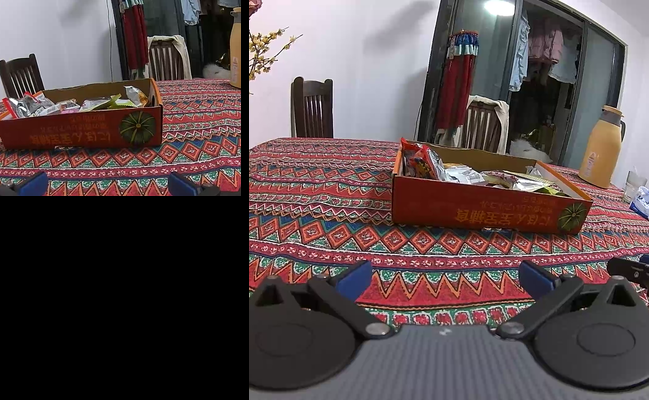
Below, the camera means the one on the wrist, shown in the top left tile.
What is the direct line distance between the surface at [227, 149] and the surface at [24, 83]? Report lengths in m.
Around 1.235 metres

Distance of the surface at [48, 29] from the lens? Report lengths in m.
Around 1.619 metres

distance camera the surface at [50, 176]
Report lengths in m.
Around 0.242 metres

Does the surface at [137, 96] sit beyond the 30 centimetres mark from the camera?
Yes

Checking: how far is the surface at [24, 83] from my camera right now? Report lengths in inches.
Around 45.2 inches

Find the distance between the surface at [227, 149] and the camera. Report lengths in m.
Around 0.257 metres

